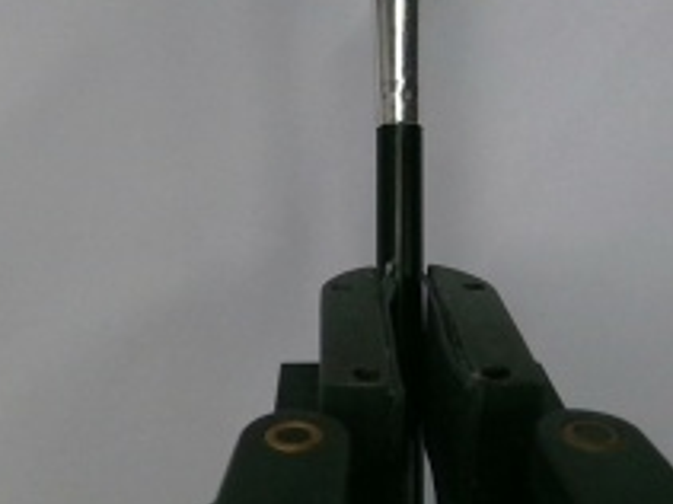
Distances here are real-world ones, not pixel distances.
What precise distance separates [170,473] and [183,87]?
0.252 ft

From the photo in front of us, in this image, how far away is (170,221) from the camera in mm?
138

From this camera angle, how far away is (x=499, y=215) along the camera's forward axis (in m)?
0.136

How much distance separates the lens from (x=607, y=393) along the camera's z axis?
0.127 metres

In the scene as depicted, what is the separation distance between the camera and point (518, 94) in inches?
5.55

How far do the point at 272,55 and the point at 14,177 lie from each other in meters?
0.058

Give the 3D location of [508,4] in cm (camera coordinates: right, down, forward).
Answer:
(3.5, -5.1, 14.5)

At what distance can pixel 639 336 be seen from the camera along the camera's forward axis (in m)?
0.129

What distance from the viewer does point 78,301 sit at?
5.30 inches

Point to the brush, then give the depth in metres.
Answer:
[397,97], 0.098 metres

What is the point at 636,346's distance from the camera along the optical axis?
129 mm

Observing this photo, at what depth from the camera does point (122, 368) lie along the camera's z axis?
5.17 inches

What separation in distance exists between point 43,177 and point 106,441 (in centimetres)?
5.5

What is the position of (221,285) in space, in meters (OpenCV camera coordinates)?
(-0.022, 0.007, 0.134)

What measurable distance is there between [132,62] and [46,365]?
0.064m
